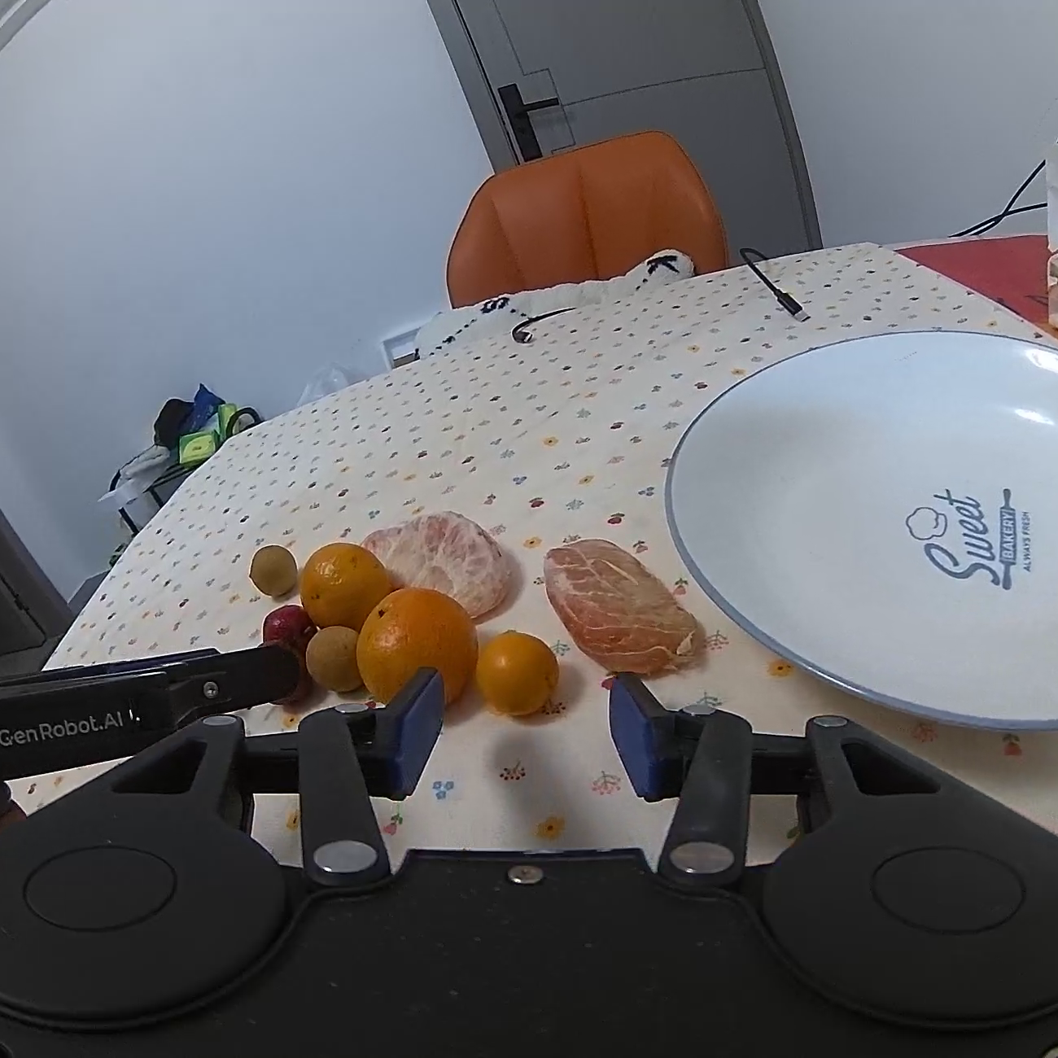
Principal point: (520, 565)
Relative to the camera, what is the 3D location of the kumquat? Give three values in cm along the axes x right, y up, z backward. (-0.3, -4.1, -18.1)
